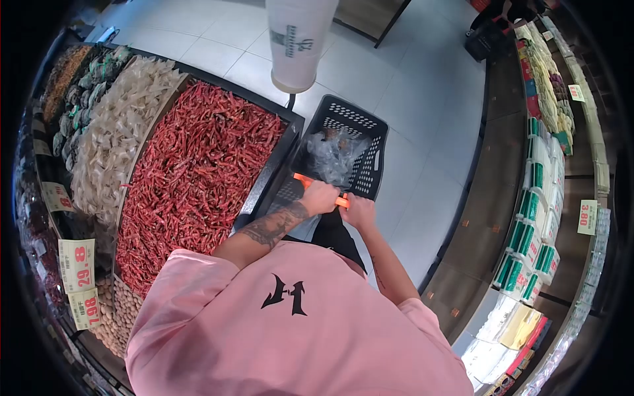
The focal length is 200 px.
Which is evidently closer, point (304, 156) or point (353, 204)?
point (353, 204)

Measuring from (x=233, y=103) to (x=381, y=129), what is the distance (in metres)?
0.760

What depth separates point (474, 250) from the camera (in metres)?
1.288

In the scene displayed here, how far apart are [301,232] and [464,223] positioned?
1445 millimetres

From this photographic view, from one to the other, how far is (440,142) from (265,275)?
1.947m

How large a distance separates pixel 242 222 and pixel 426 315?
19.35 inches

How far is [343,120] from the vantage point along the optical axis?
3.825 feet

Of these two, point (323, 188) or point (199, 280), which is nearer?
point (199, 280)

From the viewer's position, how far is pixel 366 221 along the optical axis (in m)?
0.554

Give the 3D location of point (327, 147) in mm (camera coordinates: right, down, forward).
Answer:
(30, -272, 1150)

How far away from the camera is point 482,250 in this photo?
1188 millimetres

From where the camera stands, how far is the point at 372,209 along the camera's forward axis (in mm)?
569

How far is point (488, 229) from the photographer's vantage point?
1205mm

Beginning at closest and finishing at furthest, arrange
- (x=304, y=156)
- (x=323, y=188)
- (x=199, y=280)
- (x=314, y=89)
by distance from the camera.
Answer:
(x=199, y=280)
(x=323, y=188)
(x=304, y=156)
(x=314, y=89)

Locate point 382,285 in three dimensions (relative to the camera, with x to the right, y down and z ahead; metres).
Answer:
(0.143, 0.215, 0.430)

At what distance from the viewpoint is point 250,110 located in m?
0.516

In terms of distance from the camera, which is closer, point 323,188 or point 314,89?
point 323,188

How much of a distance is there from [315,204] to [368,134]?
76.6 cm

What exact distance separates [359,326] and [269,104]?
1.802 feet

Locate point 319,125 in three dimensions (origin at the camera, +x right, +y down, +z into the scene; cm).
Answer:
(-1.9, -43.5, 123.0)

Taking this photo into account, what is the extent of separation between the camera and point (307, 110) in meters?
1.469

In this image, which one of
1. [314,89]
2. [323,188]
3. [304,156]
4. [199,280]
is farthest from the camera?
[314,89]

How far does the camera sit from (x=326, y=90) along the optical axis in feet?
4.754
